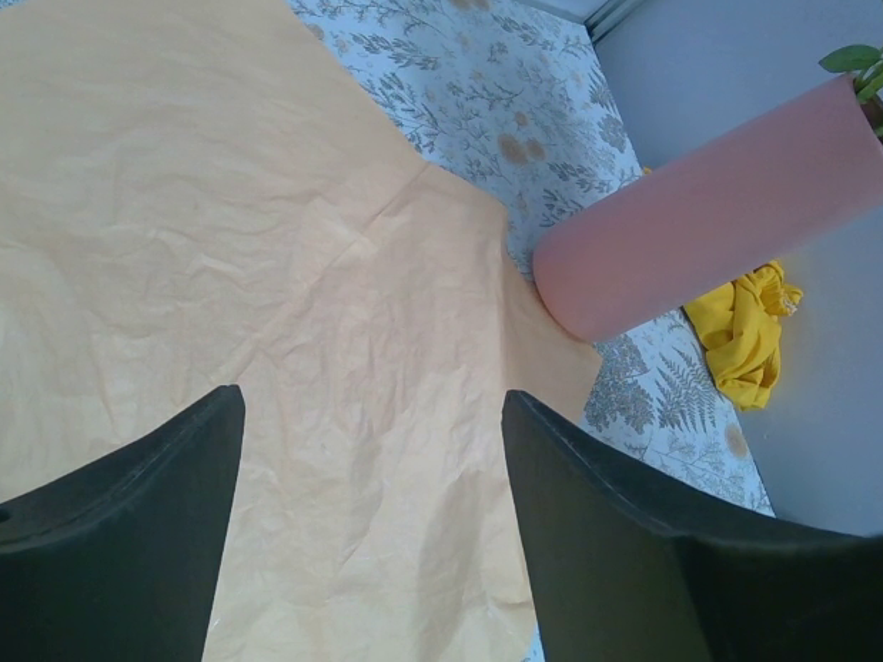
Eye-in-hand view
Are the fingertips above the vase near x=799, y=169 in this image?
no
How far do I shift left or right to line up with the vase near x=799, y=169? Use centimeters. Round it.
right by 28
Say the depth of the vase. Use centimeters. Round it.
41
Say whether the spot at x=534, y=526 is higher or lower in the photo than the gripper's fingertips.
lower
